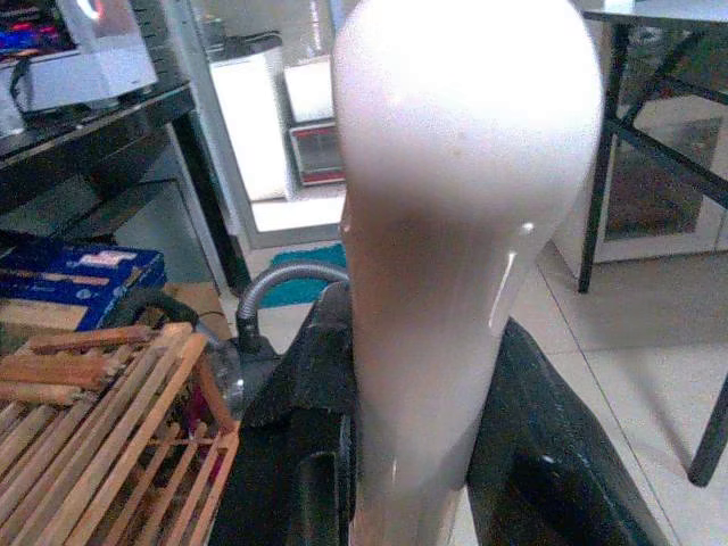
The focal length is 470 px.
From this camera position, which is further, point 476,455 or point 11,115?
point 11,115

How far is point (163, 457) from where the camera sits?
0.656 meters

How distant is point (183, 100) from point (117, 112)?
27.8cm

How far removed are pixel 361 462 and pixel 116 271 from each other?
0.879 m

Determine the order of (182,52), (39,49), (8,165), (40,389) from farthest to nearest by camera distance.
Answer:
(182,52)
(39,49)
(8,165)
(40,389)

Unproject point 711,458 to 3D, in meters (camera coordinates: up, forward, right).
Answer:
(-0.313, 0.784, 0.581)

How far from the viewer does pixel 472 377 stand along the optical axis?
0.066 metres

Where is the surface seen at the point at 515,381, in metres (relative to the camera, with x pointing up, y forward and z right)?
(-0.016, 0.070, 0.022)

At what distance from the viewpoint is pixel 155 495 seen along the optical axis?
65.1 cm

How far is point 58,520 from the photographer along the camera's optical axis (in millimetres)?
420

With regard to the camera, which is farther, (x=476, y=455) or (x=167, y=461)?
(x=167, y=461)

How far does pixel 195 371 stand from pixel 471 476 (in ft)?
2.022

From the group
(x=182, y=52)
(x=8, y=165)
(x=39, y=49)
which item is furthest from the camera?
(x=182, y=52)

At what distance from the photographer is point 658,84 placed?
99.8 cm

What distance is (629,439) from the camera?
0.888 metres

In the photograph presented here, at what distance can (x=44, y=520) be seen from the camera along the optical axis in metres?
0.426

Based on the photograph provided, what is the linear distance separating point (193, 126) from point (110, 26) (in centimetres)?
36.3

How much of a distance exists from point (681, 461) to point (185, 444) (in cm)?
86.5

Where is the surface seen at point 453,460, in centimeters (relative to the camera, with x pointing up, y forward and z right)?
(-3.0, 7.4, 1.4)

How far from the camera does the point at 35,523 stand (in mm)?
419

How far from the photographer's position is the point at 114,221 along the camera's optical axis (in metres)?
1.127

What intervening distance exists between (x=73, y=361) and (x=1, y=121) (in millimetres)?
526
